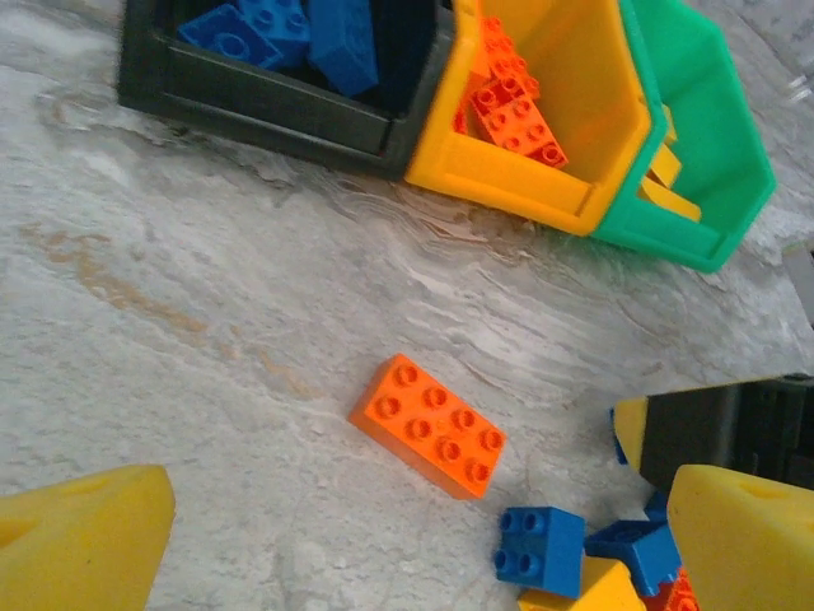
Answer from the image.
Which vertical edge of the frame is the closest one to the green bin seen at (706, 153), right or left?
right
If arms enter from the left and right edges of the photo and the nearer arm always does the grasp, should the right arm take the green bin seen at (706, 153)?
yes
